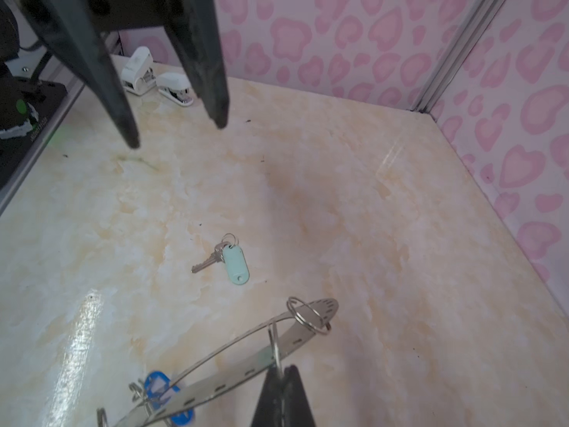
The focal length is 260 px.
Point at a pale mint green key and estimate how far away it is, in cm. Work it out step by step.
Location: (237, 271)
Edges: (229, 245), (241, 284)
Apparent size = sqrt((241 - 229)**2 + (284 - 245)**2) = 41 px
True size ~ 4.6 cm
Distance = focal length * true size / apparent size = 260 * 4.6 / 41 = 29.2 cm
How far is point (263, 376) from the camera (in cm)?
24.2
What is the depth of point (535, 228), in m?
0.437
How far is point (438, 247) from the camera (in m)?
0.387
